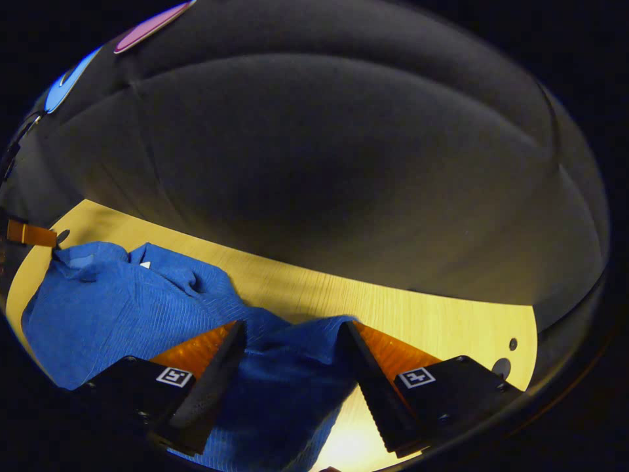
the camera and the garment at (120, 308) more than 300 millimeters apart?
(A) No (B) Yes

(A)

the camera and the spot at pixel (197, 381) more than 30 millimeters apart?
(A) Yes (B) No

(A)

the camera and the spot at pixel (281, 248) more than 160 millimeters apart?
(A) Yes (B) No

(A)

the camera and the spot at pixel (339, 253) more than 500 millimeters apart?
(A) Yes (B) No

(B)

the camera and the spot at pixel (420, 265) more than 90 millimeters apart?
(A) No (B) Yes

(B)

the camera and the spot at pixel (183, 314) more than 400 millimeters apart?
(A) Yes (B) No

(B)

